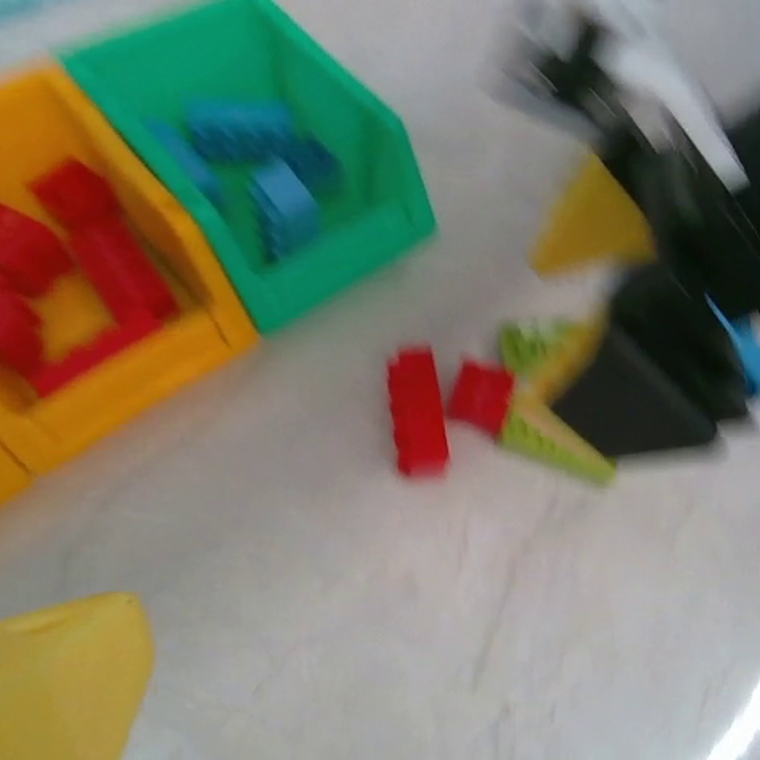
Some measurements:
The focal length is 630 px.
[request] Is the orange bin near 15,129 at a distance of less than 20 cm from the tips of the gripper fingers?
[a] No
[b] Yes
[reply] [a]
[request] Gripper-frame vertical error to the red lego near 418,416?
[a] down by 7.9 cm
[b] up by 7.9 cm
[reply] [a]
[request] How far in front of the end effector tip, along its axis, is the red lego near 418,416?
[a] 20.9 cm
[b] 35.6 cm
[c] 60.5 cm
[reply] [a]
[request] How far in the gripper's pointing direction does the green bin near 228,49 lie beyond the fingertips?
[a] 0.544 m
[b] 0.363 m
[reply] [b]
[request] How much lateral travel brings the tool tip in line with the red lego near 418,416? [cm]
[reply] Left by 1.8 cm.
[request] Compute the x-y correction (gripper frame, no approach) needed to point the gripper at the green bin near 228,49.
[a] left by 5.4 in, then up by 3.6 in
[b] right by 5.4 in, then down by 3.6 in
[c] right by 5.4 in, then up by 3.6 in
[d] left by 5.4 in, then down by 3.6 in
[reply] [a]
